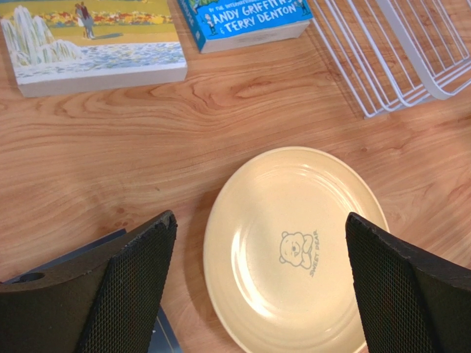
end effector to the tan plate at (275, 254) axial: 5.4 centimeters
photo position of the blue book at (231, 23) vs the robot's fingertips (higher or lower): higher
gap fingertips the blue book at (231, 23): 24.2 centimeters
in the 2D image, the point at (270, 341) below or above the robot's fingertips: below
